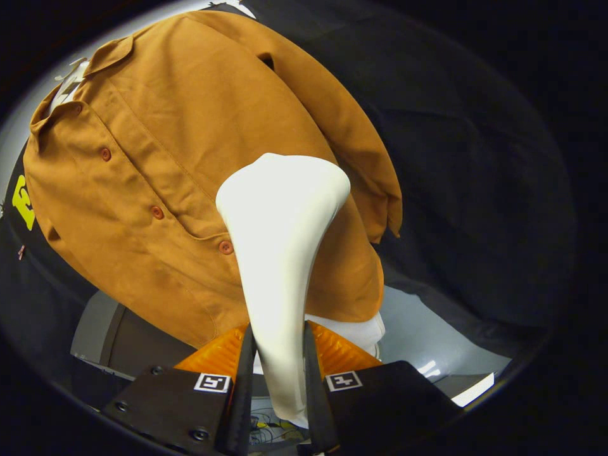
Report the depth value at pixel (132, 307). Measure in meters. Roughly 0.200 meters from the viewpoint.
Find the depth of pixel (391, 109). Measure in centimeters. Pixel (391, 109) sits about 46.3 centimeters away.
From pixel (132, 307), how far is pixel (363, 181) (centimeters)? Just about 38.0 centimeters.
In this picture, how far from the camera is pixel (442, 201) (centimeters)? Estimated at 53.2 centimeters.
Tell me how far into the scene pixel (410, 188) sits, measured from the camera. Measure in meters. I'd estimate 0.599 meters.
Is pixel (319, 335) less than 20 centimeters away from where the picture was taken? Yes
